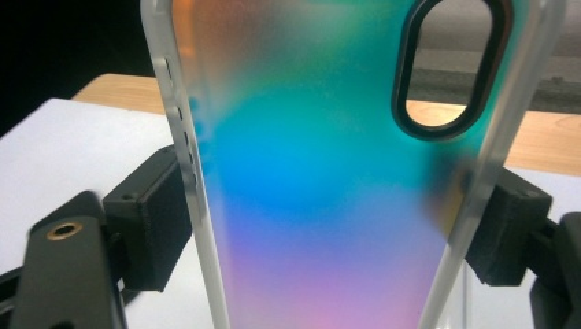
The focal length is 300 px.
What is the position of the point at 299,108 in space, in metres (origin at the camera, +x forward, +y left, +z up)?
(0.064, -0.002, 0.012)

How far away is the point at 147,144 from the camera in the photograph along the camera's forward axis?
0.40 meters

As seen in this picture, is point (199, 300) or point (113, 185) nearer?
point (199, 300)

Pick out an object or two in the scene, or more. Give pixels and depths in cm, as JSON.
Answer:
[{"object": "translucent rainbow-tinted phone case", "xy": [329, 191], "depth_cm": 7.4}]

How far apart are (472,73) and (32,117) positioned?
1.51 meters

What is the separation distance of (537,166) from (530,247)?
28.1 cm

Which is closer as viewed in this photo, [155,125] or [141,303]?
[141,303]

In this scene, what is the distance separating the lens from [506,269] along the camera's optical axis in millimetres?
75

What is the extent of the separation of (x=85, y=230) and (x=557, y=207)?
31.3 centimetres

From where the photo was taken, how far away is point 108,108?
474 mm

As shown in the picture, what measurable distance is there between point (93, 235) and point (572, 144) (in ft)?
1.30

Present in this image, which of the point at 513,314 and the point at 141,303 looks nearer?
the point at 513,314

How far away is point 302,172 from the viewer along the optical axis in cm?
7.2

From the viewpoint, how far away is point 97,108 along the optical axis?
481 mm

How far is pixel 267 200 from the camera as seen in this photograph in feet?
0.25

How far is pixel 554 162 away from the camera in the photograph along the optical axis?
284mm

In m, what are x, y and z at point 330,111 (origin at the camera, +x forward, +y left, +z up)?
(0.063, -0.009, 0.011)

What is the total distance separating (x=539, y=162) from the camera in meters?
0.29
